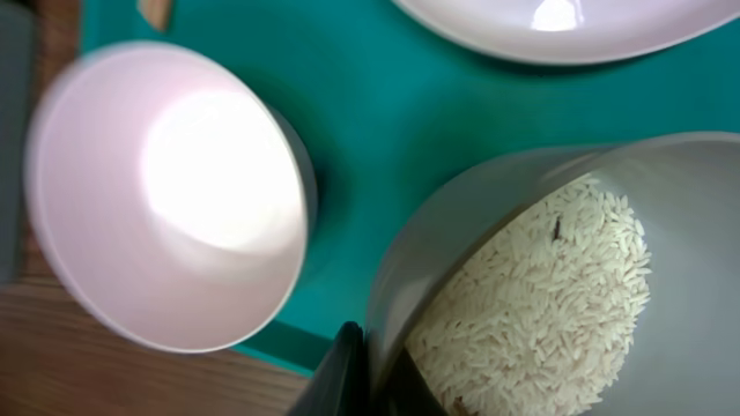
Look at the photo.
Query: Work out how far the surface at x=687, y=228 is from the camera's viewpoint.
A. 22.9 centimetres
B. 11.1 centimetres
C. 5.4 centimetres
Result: B. 11.1 centimetres
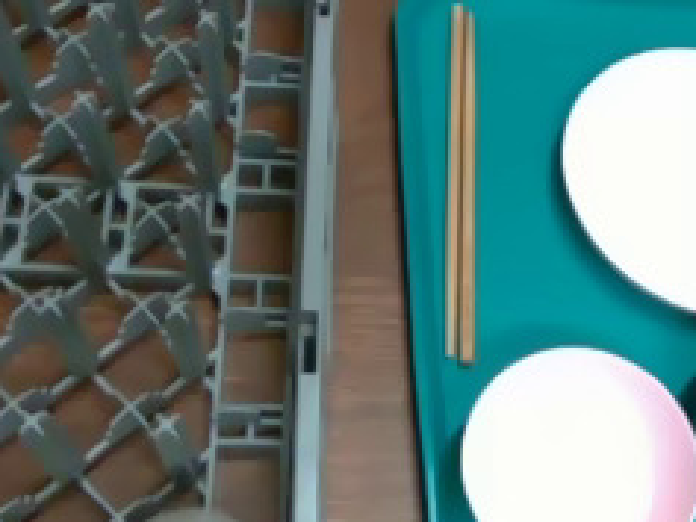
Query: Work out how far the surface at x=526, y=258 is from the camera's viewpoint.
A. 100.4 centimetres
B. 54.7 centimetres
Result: B. 54.7 centimetres
